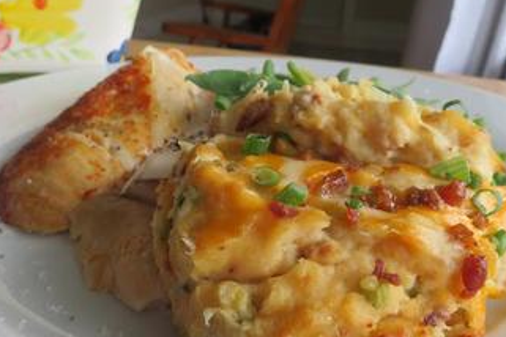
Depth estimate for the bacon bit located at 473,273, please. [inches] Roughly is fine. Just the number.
9
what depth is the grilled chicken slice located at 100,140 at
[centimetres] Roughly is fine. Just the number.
32
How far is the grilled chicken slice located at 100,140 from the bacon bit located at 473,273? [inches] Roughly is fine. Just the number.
5
